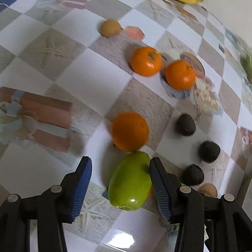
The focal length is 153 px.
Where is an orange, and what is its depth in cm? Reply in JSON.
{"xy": [130, 131], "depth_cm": 12.9}
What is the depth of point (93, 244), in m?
0.121
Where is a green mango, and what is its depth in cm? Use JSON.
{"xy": [131, 182], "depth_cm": 11.7}
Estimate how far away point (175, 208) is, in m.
0.065
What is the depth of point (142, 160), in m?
0.131
